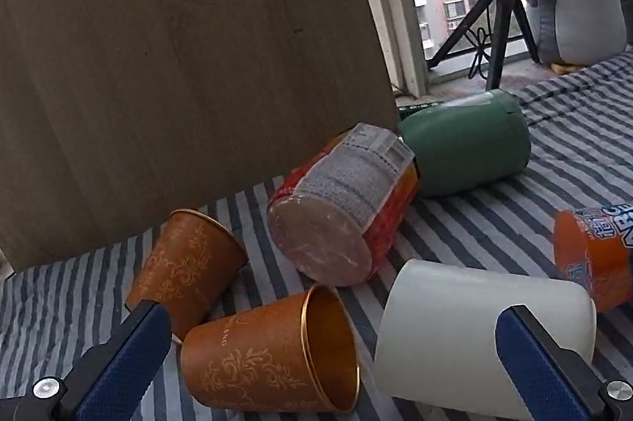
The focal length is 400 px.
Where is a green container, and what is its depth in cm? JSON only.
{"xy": [468, 148], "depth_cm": 30.2}
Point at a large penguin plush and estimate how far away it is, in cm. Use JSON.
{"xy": [583, 7], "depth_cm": 45.5}
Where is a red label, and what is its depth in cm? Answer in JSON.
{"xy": [346, 206], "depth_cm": 23.5}
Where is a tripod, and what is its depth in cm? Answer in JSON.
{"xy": [503, 20], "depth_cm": 43.1}
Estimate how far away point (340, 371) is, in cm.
21.3
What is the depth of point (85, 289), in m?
0.335
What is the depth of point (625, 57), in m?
0.450
